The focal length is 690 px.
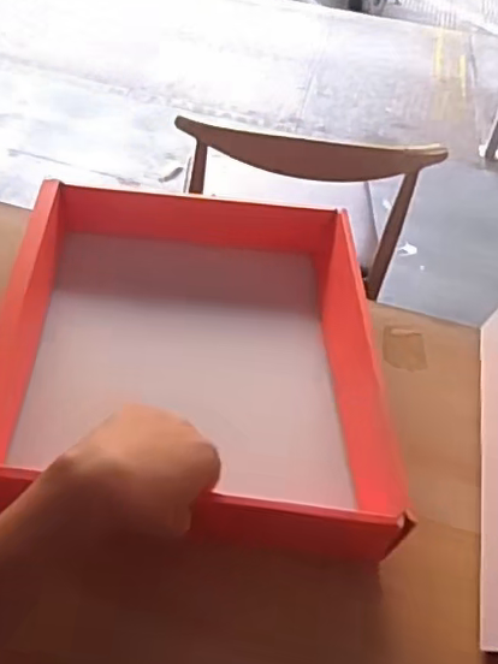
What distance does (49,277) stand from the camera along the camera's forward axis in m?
0.697

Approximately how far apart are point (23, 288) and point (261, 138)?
0.632 metres

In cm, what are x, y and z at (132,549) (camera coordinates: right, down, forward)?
(-8.9, 15.6, 52.6)

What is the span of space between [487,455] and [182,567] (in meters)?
0.289

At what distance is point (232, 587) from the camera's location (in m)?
0.549

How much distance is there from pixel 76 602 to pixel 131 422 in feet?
0.461

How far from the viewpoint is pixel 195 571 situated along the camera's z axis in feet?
1.779

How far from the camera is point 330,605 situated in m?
0.556

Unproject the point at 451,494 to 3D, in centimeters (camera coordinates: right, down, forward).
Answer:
(17.9, 14.2, 70.6)

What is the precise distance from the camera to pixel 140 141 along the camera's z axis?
2323mm

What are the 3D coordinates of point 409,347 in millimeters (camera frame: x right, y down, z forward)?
(165, 9, 786)

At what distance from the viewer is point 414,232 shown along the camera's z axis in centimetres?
223.5

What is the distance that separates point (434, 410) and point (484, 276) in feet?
4.760

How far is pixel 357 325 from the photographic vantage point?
27.11 inches

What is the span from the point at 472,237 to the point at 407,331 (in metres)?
1.550

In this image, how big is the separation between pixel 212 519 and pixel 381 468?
0.172m

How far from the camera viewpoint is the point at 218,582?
1.795 ft

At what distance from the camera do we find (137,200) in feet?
2.676
